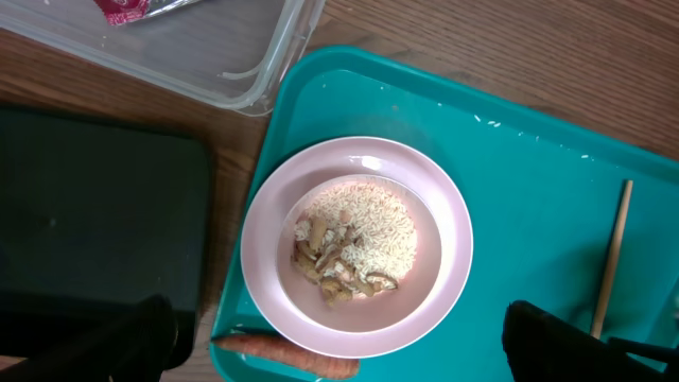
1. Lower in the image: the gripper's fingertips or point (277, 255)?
The gripper's fingertips.
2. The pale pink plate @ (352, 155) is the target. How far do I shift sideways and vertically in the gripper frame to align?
0.010 m to the right, then 0.020 m down.
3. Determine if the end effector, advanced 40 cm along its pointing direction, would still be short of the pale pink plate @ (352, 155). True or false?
False.
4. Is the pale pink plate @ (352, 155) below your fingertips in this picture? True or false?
False.
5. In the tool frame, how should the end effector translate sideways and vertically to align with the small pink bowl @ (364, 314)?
0.019 m to the right, then 0.136 m down.
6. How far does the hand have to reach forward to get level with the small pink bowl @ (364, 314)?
0.132 m.
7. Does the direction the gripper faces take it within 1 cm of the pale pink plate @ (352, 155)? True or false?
False.
